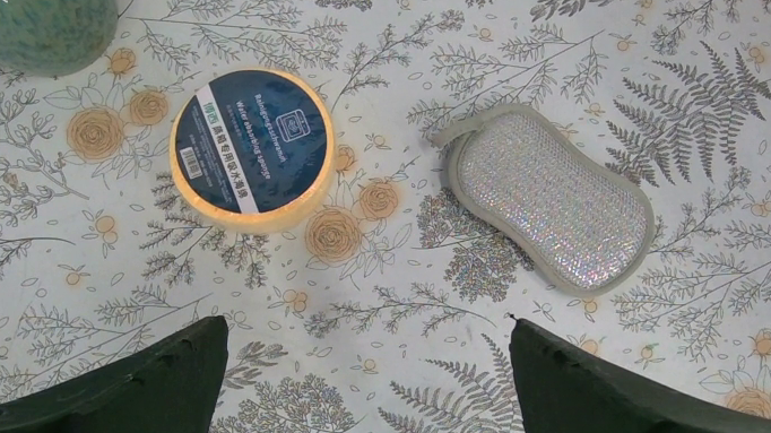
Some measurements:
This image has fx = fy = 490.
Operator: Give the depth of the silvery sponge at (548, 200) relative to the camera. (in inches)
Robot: 13.2 in
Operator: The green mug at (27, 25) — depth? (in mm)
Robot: 282 mm
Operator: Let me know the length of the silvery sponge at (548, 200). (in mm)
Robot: 159 mm
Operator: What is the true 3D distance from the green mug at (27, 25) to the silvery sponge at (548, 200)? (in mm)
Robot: 343 mm
